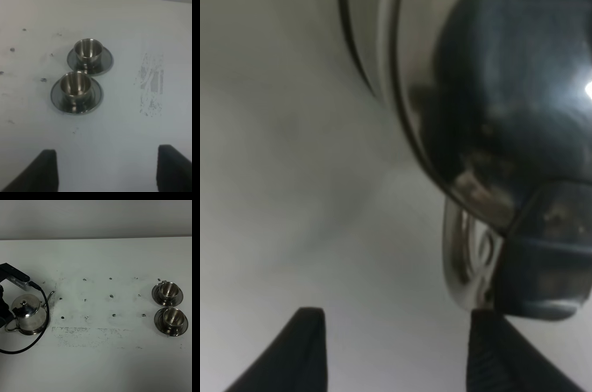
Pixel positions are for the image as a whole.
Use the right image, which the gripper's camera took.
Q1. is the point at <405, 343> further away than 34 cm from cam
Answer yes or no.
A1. No

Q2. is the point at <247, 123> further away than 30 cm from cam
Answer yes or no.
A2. No

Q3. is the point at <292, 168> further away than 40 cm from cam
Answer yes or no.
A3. No

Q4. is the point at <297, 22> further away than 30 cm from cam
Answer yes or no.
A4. No

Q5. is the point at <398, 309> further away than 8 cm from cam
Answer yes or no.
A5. Yes

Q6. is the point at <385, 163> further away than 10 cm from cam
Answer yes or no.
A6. Yes

